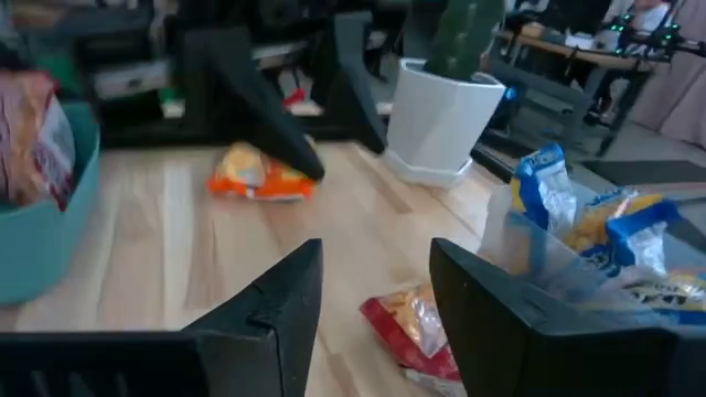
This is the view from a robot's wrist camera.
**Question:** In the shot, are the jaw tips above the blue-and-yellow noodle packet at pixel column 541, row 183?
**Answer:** no

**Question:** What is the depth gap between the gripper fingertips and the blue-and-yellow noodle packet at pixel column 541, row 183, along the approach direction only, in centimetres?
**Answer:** 20.0 centimetres

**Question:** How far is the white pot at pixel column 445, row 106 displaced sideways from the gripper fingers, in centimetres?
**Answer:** right 9.4 centimetres

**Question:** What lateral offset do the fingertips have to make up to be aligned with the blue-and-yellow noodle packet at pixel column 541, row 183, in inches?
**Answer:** right 5.9 inches

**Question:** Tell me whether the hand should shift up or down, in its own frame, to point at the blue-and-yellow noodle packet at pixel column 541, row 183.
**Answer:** down

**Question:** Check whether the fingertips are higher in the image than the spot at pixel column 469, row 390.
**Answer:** yes

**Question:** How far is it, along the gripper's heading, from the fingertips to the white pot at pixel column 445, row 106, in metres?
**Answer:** 0.335 metres

